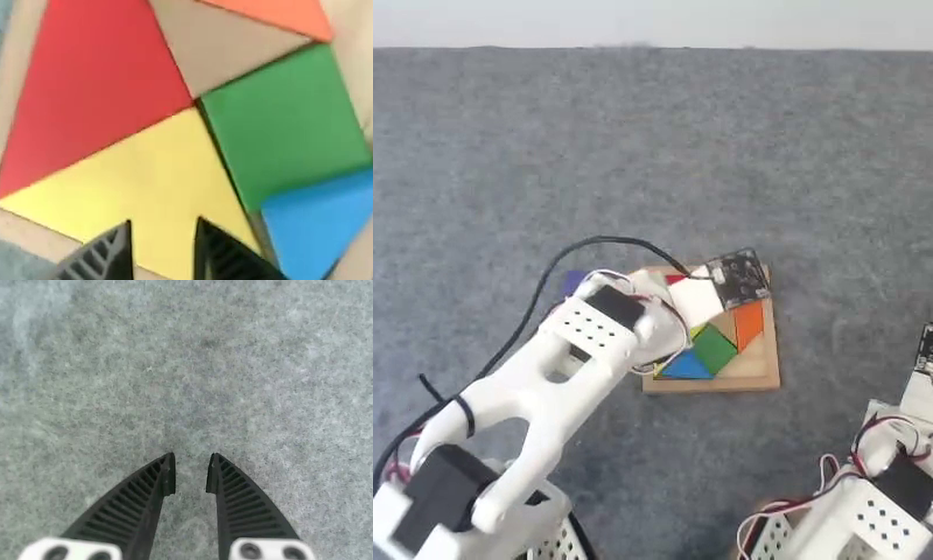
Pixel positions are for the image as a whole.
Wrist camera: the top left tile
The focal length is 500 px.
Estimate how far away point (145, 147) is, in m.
0.143
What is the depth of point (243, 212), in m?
0.141
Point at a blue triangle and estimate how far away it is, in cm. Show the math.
Position in the image: (323, 219)
Opposite edges: (296, 189), (356, 235)
Size in pixels = √((356 - 296)² + (235 - 189)²) = 76 px
True size ≈ 2.0 cm
Distance = focal length × true size / size in pixels = 500 × 2.0 / 76 = 13.2 cm
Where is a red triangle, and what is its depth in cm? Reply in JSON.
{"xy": [97, 69], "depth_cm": 14.2}
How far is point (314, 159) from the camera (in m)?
0.134
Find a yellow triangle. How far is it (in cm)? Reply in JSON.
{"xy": [134, 191], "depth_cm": 14.6}
